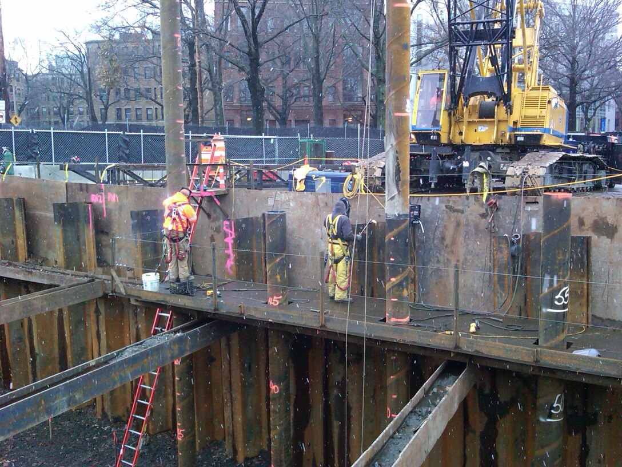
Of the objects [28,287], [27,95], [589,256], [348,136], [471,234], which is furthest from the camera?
[27,95]

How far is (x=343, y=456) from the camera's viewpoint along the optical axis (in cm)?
859

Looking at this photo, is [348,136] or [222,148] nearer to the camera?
[222,148]

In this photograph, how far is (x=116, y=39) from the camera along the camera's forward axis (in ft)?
123

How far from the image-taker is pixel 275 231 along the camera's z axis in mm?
8578

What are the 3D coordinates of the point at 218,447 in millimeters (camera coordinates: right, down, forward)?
(-1577, 3634, 9805)

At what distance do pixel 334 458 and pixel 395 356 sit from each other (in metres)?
2.19

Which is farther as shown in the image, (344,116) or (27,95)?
(27,95)

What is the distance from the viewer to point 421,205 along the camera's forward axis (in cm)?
918

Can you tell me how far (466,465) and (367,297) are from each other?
2.77 metres

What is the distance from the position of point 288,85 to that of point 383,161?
4275 centimetres

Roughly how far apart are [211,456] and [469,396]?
15.2 ft

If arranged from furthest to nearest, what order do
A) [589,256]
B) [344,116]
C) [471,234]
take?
[344,116] → [471,234] → [589,256]

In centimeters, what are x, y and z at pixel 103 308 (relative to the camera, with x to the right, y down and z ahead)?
(-383, 139, 1065)

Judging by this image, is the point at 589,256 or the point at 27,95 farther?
the point at 27,95

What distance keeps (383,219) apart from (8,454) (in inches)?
307

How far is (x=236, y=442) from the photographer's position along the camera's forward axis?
9.40 meters

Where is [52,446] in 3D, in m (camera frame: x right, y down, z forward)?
(-4.65, 3.83, 10.38)

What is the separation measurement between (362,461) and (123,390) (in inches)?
287

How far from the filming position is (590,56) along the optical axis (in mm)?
34344

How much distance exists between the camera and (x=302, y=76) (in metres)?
55.0

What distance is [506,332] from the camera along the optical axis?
7281 millimetres

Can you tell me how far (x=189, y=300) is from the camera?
888cm
